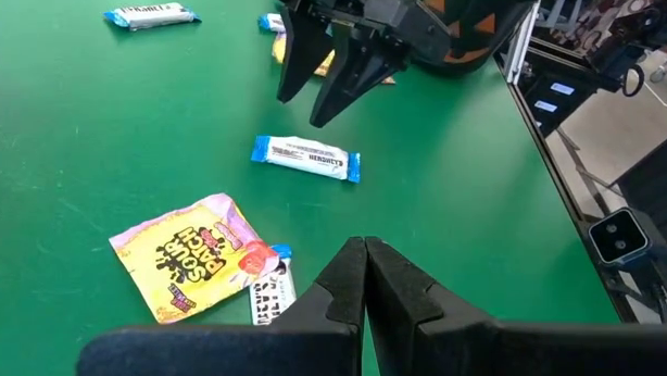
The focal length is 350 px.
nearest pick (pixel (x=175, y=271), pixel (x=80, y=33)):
pixel (x=175, y=271)
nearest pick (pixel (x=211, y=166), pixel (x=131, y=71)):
pixel (x=211, y=166)
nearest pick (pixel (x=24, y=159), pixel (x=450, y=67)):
pixel (x=24, y=159)
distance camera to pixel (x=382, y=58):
24.1 cm
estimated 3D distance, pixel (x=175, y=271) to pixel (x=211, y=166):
9.7 cm
